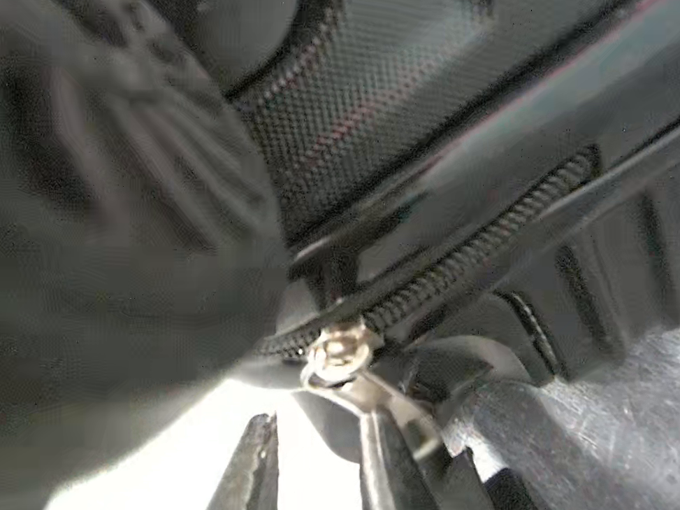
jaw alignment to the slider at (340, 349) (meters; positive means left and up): -0.003, 0.021
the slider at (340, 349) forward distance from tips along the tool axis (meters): 0.006
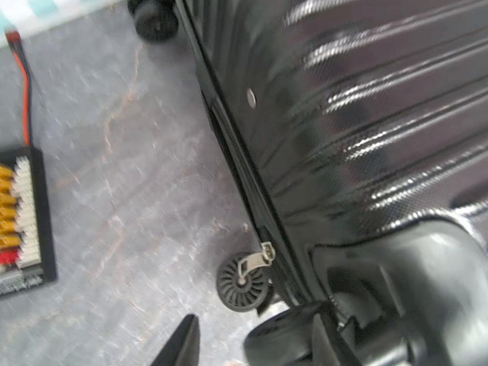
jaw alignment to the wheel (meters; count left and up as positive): -0.008, -0.022
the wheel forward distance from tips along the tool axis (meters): 0.012
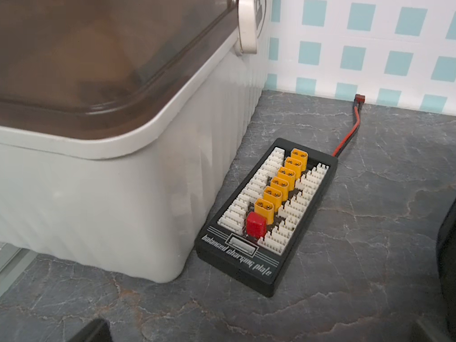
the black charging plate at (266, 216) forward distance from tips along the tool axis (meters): 0.130
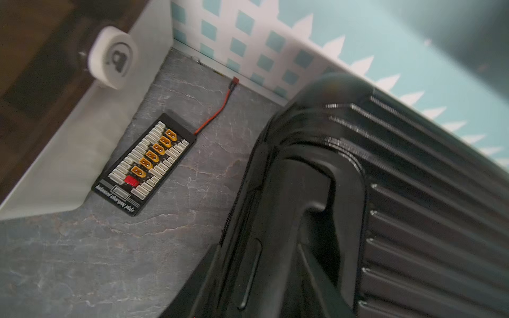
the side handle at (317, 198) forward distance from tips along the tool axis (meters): 0.042
